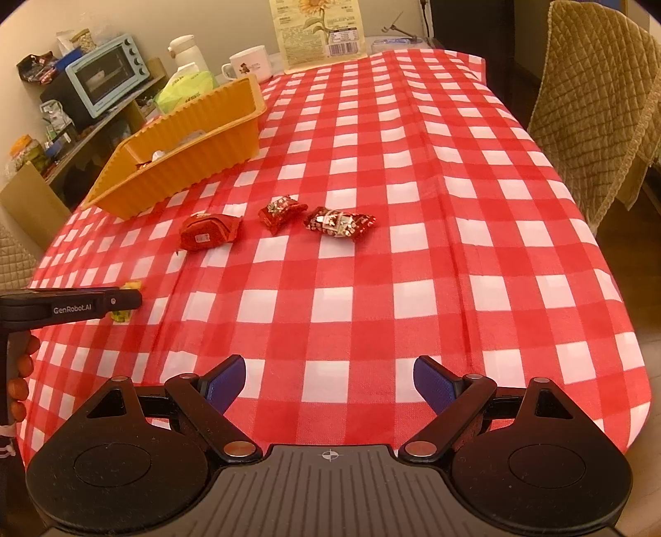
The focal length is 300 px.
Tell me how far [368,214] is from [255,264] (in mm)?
104

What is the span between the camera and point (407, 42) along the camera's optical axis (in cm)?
52.1

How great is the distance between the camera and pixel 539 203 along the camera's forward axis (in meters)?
0.23

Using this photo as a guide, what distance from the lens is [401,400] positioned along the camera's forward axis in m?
0.17

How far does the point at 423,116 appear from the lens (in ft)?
1.08

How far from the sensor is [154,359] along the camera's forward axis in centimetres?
21.5

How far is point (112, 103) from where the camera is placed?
0.91 metres

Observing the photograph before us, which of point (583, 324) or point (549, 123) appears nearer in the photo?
point (583, 324)

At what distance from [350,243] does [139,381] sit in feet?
0.68

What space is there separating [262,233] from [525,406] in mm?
247

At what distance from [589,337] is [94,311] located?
0.35 m

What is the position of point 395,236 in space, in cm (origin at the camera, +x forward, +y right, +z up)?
(23.6, 5.2, 3.8)

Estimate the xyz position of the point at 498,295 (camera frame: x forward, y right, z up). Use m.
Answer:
(0.188, 0.115, -0.007)

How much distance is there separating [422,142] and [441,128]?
1.81 inches

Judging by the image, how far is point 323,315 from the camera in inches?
8.32

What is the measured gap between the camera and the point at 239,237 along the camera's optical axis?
0.28 meters

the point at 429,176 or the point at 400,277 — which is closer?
the point at 400,277

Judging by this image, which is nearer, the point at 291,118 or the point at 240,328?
the point at 240,328

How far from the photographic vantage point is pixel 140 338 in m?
0.24

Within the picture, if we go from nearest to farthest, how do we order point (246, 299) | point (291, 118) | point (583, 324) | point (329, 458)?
point (329, 458)
point (583, 324)
point (246, 299)
point (291, 118)

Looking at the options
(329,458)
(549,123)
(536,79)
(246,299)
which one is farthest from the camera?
(536,79)

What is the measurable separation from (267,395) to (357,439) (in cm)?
6.4

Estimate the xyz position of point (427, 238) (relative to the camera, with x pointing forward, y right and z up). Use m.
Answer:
(0.227, 0.075, 0.036)
